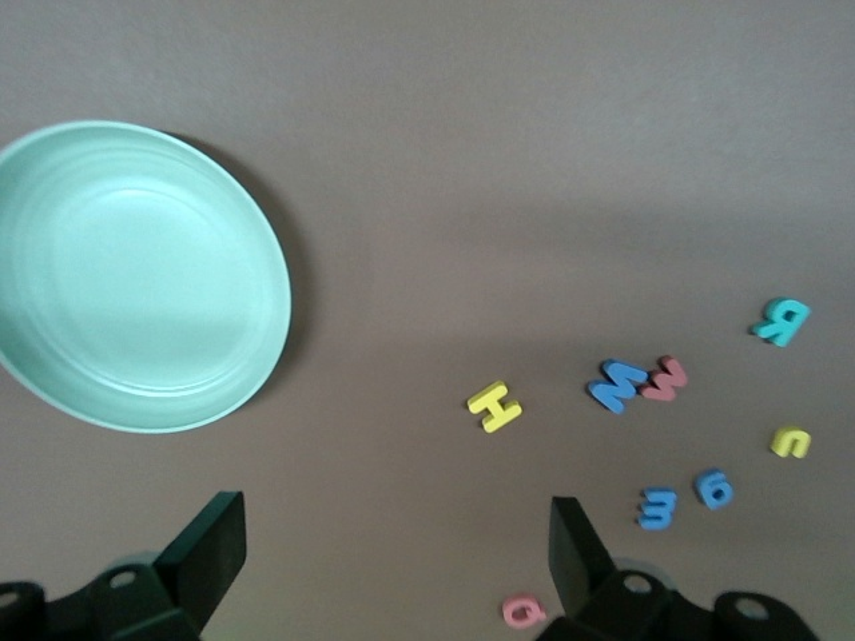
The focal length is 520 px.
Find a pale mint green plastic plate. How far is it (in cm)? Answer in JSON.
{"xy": [147, 290], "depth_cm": 34.1}
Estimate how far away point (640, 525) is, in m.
0.441
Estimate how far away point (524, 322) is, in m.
0.373
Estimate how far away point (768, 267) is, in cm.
37.1
